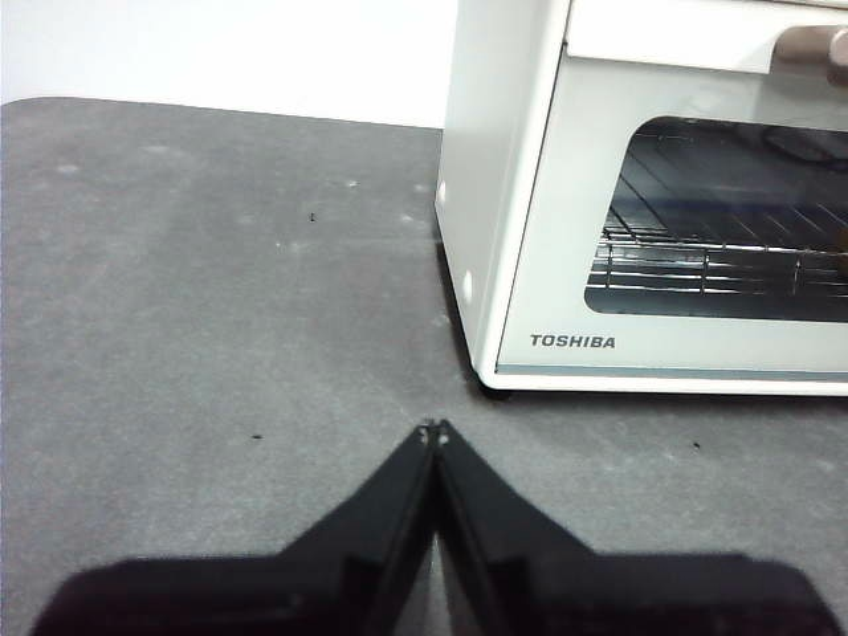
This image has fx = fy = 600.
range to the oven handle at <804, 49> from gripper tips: 0.182 meters
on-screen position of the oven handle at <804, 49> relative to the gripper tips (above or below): above
